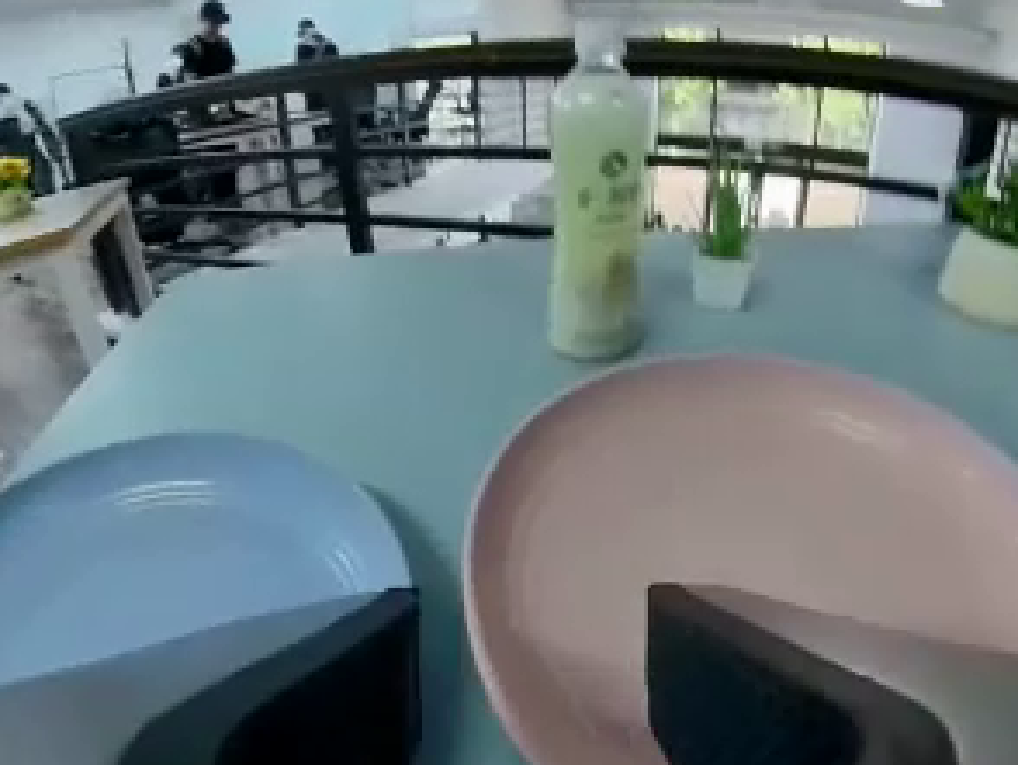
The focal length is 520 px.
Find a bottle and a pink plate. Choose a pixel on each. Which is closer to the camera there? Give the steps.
Bottle: pixel (600, 115), depth ~ 28.9 cm
Pink plate: pixel (801, 482), depth ~ 23.7 cm
Depths: 23.7 < 28.9
Answer: pink plate
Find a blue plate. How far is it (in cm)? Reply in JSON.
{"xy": [154, 538], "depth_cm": 20.5}
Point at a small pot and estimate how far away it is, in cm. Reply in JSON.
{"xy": [992, 282], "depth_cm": 39.6}
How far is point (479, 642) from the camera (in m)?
0.14
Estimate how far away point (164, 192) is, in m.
2.34
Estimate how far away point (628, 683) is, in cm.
15.7
